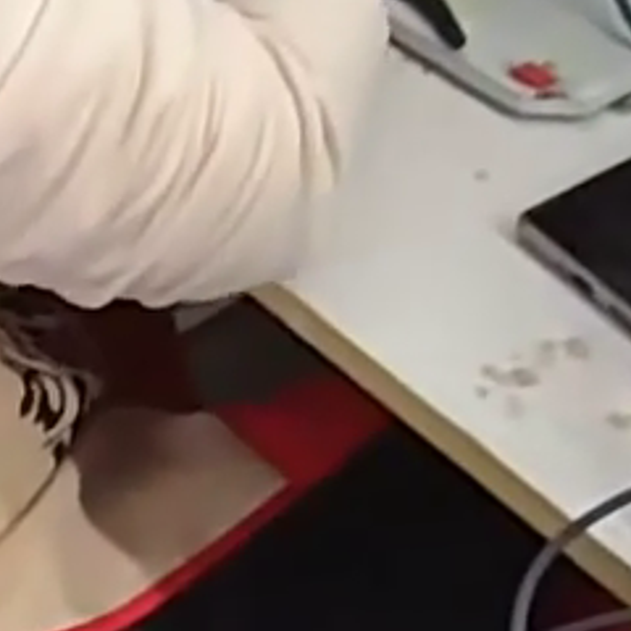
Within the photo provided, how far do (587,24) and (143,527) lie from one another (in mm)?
297

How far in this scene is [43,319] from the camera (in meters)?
0.711

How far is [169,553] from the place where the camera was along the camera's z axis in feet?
2.172

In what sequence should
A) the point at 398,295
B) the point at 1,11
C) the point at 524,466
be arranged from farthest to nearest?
the point at 398,295 > the point at 524,466 > the point at 1,11

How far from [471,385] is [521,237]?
75 mm

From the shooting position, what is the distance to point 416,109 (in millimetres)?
604

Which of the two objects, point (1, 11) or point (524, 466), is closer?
point (1, 11)

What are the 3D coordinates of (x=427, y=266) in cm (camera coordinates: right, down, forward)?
(4.1, -1.8, 54.4)

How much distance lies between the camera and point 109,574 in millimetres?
643

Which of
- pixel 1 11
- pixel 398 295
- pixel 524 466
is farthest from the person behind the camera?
pixel 398 295

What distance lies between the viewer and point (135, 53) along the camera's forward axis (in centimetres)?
41.2

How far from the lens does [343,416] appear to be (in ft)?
2.247

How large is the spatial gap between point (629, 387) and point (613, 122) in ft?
0.485

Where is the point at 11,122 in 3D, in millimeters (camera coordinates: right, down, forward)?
(-82, -52, 396)

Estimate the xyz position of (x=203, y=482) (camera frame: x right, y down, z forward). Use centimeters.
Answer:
(-5.1, 7.6, 68.7)

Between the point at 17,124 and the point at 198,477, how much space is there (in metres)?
0.319

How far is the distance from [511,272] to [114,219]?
172 mm

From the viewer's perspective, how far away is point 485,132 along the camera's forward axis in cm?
59.3

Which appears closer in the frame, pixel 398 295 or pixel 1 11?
pixel 1 11

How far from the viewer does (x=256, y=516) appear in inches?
26.43

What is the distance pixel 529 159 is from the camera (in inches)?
22.78

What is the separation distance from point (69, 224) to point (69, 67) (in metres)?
0.046
